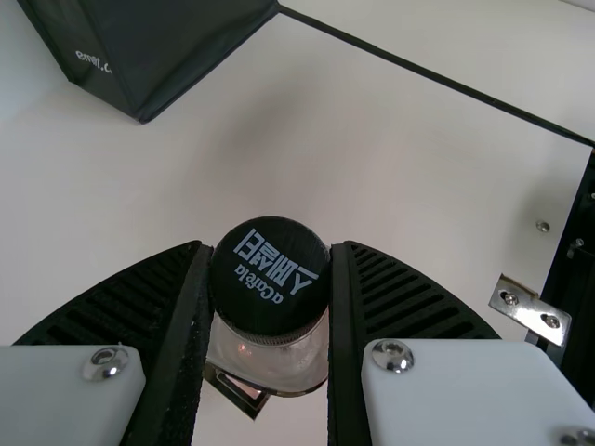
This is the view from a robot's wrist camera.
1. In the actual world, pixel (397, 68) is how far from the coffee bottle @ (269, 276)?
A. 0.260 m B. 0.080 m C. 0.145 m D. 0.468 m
D. 0.468 m
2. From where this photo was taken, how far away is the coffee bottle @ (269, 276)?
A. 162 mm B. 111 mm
B. 111 mm
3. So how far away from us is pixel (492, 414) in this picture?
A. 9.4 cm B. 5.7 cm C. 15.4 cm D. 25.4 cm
B. 5.7 cm
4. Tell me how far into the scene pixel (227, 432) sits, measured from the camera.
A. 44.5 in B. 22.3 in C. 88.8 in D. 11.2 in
D. 11.2 in
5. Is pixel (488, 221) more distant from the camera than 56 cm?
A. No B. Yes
A. No
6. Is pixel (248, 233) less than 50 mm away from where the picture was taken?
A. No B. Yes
A. No
